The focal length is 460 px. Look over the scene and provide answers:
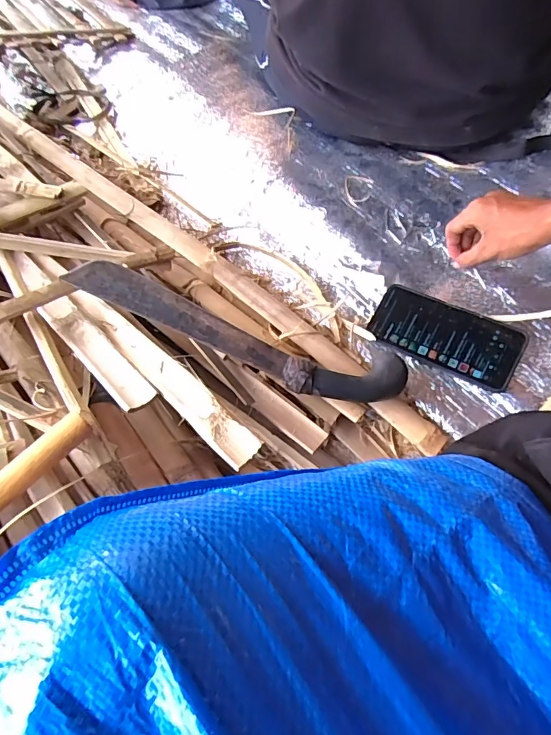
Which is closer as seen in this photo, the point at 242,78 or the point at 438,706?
the point at 438,706

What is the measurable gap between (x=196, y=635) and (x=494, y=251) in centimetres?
47.1

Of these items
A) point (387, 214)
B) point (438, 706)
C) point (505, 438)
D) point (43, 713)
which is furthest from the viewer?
point (387, 214)

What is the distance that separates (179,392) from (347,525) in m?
0.229

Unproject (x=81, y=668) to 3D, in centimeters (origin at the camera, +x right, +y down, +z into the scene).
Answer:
(-7.4, 11.5, 17.6)

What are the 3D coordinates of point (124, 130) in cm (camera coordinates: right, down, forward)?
(-26.3, -41.4, 80.5)

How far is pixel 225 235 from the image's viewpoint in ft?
2.231

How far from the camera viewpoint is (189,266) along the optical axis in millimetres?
600

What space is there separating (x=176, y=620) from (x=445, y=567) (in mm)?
153

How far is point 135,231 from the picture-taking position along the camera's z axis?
0.632 metres

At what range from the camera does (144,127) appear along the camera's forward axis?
799 millimetres

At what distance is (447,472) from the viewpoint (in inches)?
12.79

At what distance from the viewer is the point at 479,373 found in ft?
1.708

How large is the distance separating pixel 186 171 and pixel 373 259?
1.128 ft

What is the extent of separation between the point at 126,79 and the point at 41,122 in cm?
17.8

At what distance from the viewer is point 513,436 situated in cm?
41.4

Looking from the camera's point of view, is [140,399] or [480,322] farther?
[480,322]

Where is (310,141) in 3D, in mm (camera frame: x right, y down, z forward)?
(56, -359, 733)

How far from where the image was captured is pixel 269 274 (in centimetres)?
64.5

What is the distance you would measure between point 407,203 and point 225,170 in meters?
0.288

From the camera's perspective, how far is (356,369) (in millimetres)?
530

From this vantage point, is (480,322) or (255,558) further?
(480,322)

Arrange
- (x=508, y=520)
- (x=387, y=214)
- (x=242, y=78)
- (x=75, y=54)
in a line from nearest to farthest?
(x=508, y=520) → (x=387, y=214) → (x=242, y=78) → (x=75, y=54)
